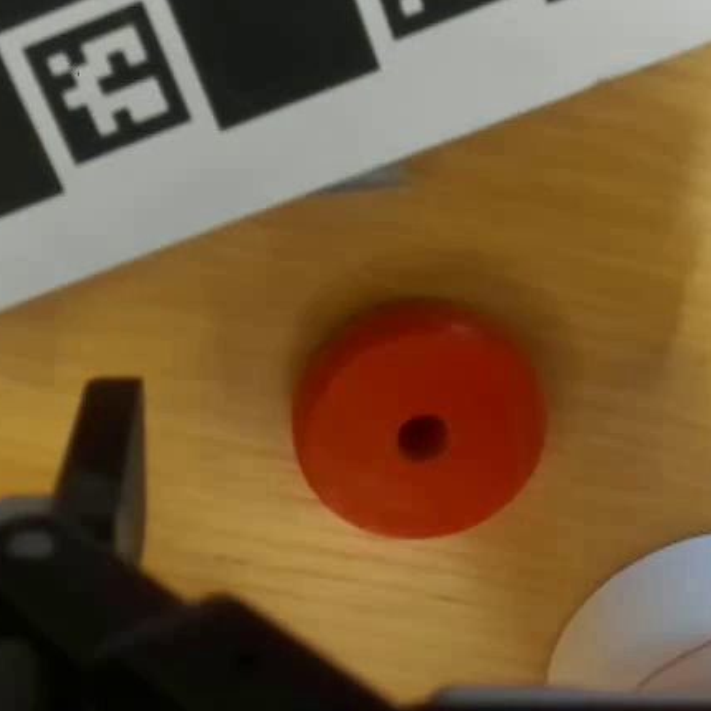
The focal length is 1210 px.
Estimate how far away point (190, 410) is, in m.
0.182
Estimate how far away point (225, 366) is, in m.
0.179
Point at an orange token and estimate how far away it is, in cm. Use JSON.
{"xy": [419, 419], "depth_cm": 17.8}
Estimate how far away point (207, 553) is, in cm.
19.3
